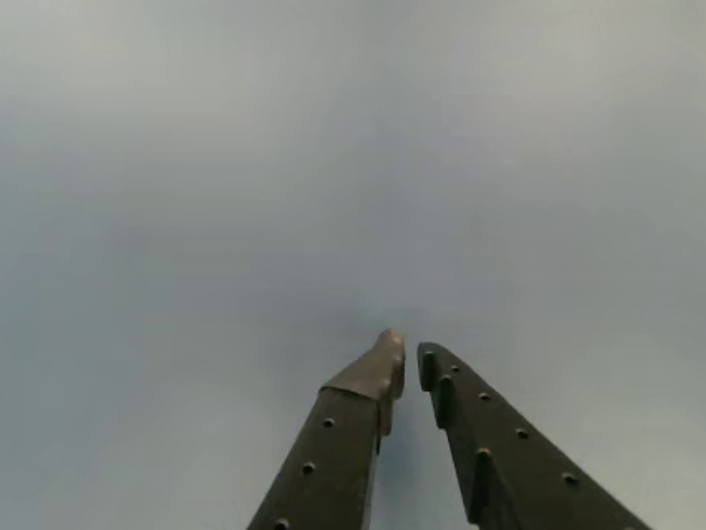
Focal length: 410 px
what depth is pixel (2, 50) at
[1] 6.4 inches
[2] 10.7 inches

1

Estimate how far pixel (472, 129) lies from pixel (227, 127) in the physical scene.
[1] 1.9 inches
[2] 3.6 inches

2

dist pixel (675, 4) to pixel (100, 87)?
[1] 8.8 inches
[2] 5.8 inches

1

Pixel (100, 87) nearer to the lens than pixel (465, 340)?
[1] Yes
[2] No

2

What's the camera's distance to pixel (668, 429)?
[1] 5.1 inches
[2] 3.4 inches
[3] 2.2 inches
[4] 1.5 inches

1

